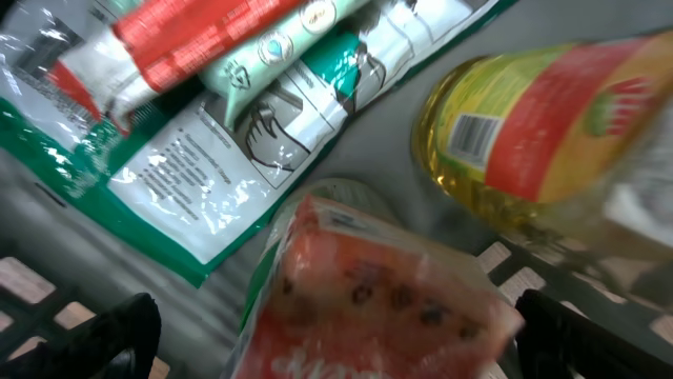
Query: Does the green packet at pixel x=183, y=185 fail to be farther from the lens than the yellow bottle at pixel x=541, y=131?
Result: No
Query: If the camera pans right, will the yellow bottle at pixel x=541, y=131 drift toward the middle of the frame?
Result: Yes
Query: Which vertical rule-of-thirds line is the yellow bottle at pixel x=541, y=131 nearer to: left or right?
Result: Right
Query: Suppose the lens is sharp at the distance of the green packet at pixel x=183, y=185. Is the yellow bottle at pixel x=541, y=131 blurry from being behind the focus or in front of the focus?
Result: In front of the focus
